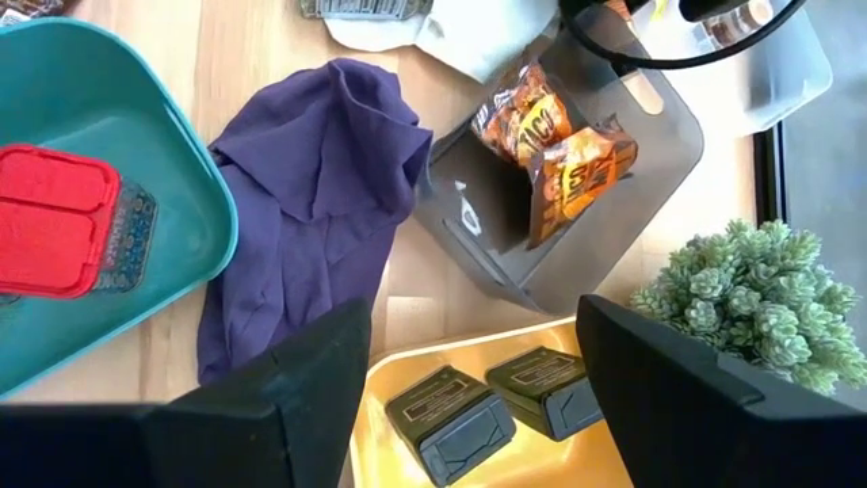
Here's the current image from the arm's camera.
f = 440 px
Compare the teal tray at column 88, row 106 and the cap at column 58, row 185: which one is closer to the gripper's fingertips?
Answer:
the cap
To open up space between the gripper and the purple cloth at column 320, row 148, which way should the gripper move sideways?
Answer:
right
